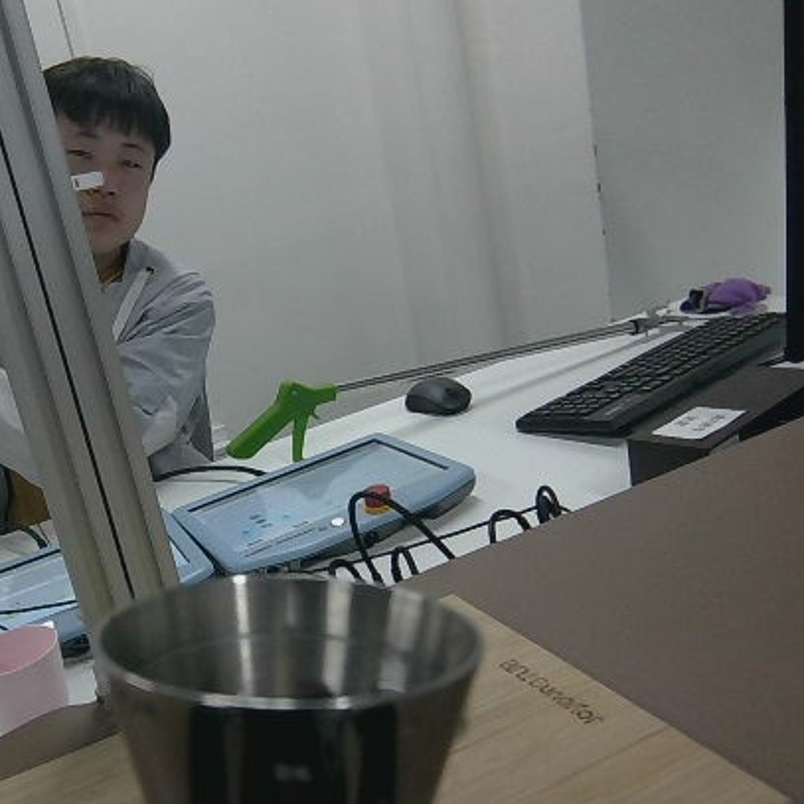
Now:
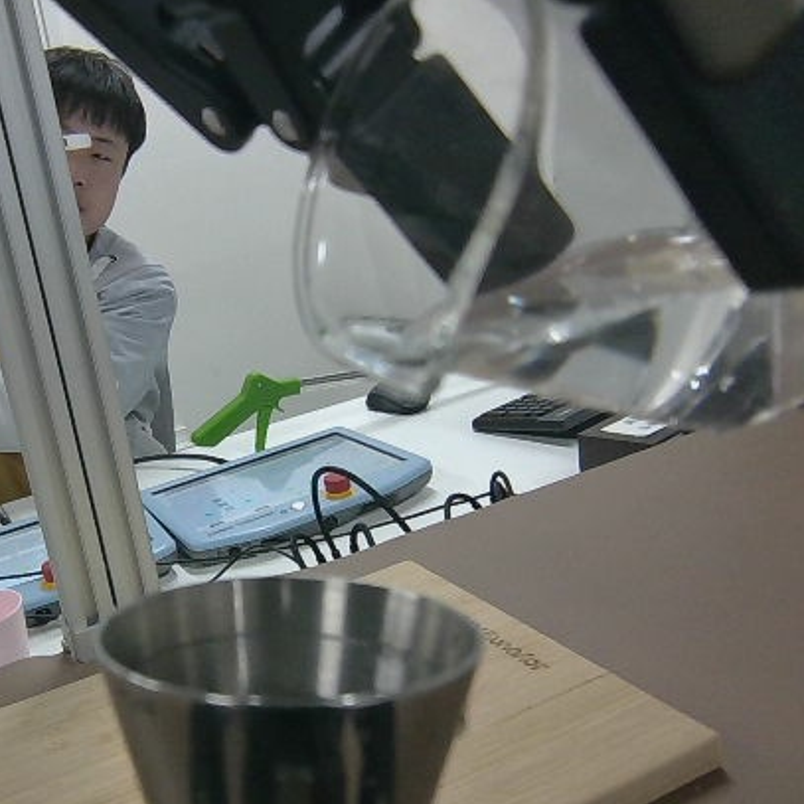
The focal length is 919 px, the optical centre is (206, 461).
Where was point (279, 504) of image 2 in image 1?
[317, 520]
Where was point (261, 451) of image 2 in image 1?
[299, 461]
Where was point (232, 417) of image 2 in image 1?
[267, 427]
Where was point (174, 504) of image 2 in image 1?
[211, 522]
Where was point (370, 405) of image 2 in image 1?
[409, 407]
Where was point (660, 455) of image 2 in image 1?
[719, 464]
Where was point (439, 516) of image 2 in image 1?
[483, 537]
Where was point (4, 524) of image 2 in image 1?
[42, 547]
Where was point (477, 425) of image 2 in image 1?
[520, 426]
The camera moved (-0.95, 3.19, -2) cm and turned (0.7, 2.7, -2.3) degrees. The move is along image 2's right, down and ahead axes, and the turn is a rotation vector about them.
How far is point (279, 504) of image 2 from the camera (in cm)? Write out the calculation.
Same point in image 1: (317, 520)
Lens distortion: small
Without the rotation = (317, 520) rotated by (-0.7, -2.7, 2.3) degrees = (271, 535)
Disparity in y = 535 - 504 = 31 px
Pixels from centre = 535 - 461 = 74 px
Depth = (focal length · move down - pixels from centre · move ahead) / disparity = (919 · 3.19 - 74 · (-2)) / 31 = (2931.61 - (-148)) / 31 = 3079.61 / 31 = 99.3 cm
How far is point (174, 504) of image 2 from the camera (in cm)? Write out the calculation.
Same point in image 1: (211, 522)
Lens distortion: small
Without the rotation = (211, 522) rotated by (-0.7, -2.7, 2.3) degrees = (165, 533)
Disparity in y = 533 - 504 = 29 px
Pixels from centre = 533 - 461 = 72 px
Depth = (focal length · move down - pixels from centre · move ahead) / disparity = (919 · 3.19 - 72 · (-2)) / 29 = (2931.61 - (-144)) / 29 = 3075.61 / 29 = 106.1 cm
